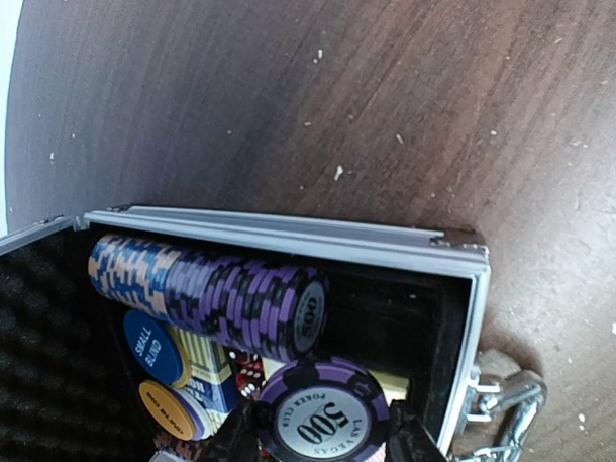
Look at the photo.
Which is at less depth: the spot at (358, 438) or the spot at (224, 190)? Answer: spot at (358, 438)
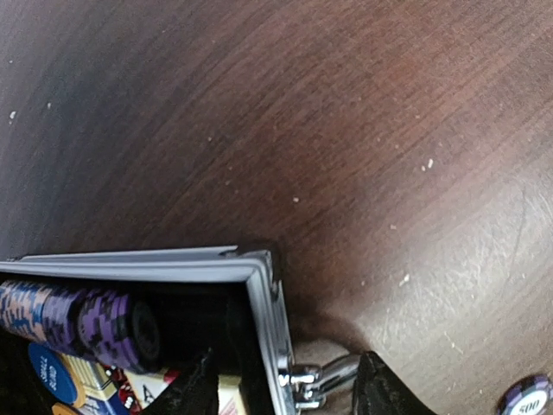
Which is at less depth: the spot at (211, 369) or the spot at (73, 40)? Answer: spot at (211, 369)
